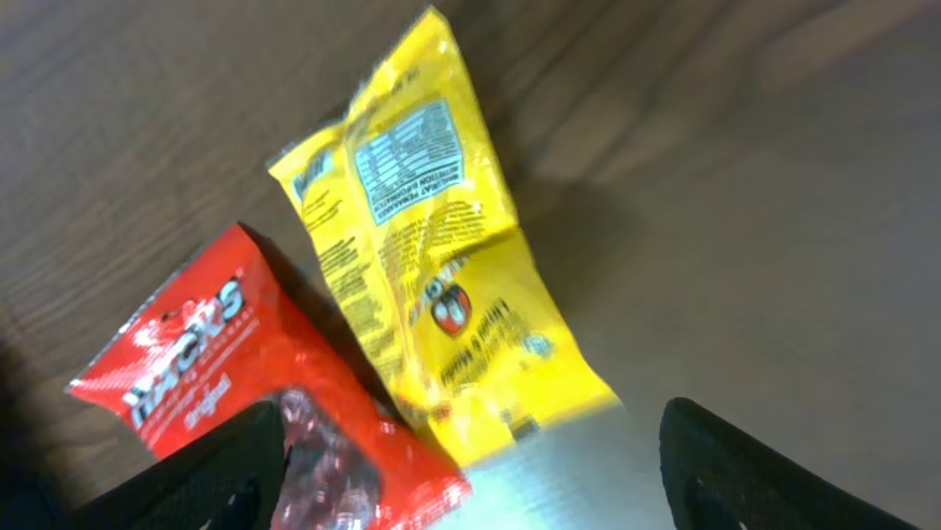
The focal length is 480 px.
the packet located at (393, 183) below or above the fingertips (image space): Above.
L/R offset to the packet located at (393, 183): Left by 0.03 m.
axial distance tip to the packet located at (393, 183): 0.10 m.
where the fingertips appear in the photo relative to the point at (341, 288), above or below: Below.
